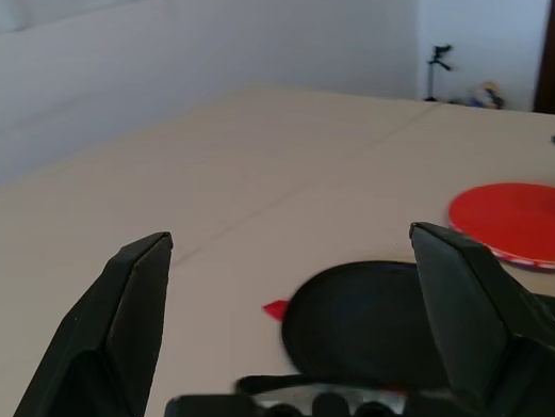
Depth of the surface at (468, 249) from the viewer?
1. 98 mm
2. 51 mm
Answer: 1.
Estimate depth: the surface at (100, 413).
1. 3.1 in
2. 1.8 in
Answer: 1.
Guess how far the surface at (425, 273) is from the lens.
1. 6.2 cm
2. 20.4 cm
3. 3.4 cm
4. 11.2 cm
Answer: 4.
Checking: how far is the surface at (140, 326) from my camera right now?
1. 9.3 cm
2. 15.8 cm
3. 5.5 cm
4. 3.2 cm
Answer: 1.
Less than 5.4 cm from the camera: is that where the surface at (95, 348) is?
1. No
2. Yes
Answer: 1.
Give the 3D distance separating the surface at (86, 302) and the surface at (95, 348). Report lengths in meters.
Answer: 0.015 m
